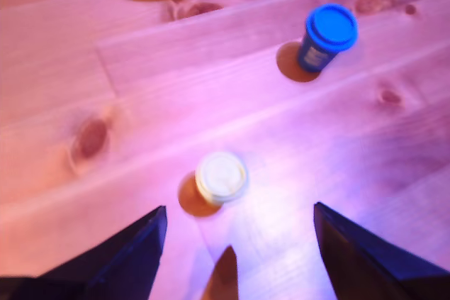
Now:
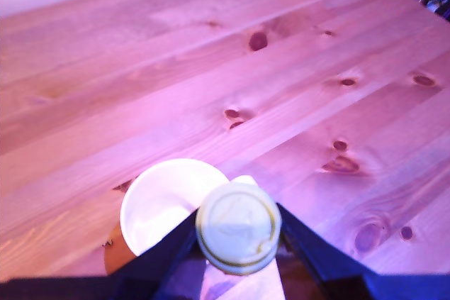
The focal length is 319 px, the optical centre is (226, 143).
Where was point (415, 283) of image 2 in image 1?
on the gripper
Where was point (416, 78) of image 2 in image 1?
out of view
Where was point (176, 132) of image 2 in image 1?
out of view
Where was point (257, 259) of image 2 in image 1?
moved
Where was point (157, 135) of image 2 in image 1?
out of view
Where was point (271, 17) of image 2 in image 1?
out of view
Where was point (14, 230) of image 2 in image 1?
out of view
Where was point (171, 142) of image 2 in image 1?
out of view
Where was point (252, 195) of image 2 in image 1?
moved
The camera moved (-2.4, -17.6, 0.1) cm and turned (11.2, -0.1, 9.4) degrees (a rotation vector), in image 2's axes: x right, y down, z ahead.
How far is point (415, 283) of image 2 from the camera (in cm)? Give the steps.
Match in image 1: it moves with the camera, so can't triangulate
Estimated depth ≈ 5.3 cm
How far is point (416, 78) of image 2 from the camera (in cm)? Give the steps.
Match in image 1: out of view, so can't triangulate
Estimated depth ≈ 43.9 cm
